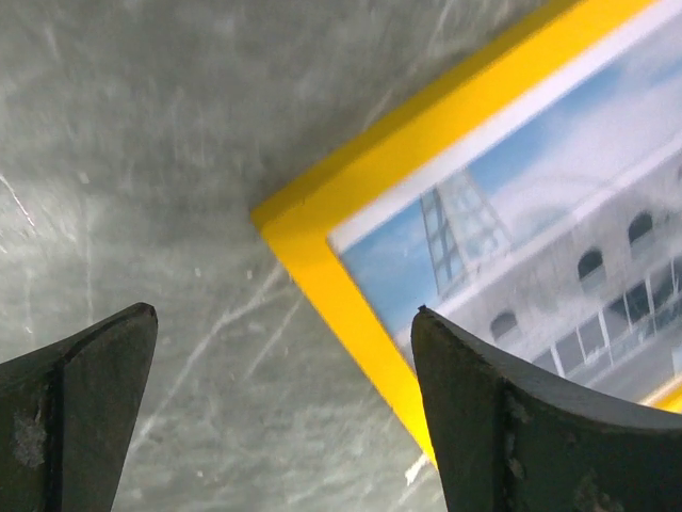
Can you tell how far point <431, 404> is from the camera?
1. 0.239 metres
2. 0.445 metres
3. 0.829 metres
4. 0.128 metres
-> 4
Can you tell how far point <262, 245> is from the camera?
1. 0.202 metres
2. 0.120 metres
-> 1
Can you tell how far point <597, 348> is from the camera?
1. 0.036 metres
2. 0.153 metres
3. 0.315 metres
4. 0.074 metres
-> 3
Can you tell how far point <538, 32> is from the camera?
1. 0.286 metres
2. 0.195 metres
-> 2
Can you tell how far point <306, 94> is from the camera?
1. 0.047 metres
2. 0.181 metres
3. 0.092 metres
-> 2
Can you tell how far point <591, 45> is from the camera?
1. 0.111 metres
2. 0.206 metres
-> 2
